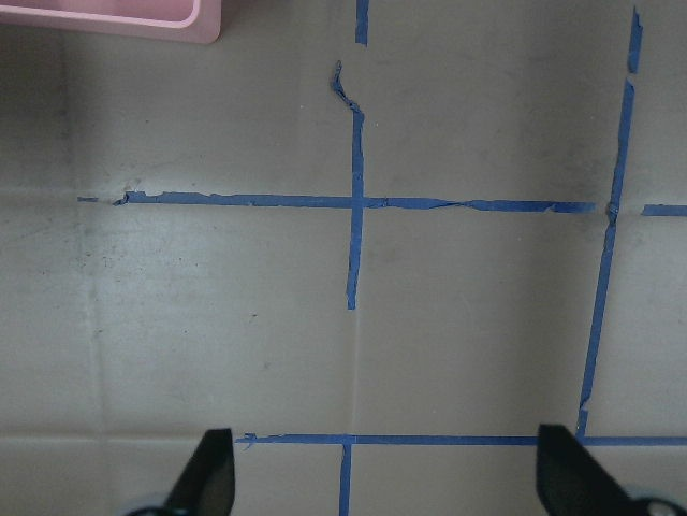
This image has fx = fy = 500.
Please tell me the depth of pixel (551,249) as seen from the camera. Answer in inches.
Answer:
Roughly 18.5 inches.
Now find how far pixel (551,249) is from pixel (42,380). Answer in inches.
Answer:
Roughly 19.9 inches.
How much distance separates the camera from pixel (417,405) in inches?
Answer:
Roughly 19.7 inches.
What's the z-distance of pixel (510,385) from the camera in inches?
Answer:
Roughly 19.6 inches.
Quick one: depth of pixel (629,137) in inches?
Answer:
Roughly 17.7 inches.
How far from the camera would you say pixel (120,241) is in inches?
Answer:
Roughly 18.0 inches.
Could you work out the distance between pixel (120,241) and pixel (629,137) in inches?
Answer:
Roughly 18.6 inches.
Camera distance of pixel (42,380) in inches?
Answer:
Roughly 19.1 inches.
